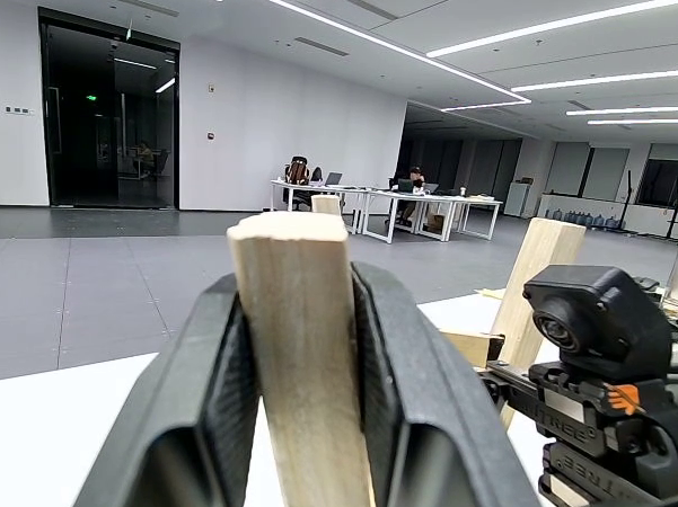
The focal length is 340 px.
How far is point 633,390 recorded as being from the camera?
16.3 centimetres

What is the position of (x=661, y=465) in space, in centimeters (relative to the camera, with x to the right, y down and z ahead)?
(14.2, 9.4, 14.9)

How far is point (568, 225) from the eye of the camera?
0.247m

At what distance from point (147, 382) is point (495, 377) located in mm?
218

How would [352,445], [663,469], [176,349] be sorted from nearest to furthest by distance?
[176,349], [352,445], [663,469]

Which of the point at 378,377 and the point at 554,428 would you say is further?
the point at 554,428

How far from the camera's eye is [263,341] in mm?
74

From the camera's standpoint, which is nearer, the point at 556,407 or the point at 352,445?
the point at 352,445

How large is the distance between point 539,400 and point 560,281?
2.83 inches

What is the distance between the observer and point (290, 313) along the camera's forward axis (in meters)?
0.072

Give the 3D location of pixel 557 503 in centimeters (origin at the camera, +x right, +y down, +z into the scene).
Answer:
(11.9, 13.6, 18.5)

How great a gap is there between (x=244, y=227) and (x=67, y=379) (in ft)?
1.474

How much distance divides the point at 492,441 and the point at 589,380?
16.3 centimetres

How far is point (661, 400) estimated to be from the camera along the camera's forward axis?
0.164 metres

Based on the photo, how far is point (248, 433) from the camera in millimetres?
74

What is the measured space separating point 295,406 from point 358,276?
3.4cm

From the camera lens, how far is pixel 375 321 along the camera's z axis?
6.8cm

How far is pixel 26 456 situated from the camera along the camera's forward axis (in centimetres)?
27.7

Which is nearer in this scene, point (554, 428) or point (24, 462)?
point (554, 428)

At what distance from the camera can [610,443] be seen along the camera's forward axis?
0.161 metres

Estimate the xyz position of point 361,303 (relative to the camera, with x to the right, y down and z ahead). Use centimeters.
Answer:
(0.5, 1.1, 7.5)

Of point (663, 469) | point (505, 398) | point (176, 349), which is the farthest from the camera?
point (505, 398)

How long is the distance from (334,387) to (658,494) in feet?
0.563
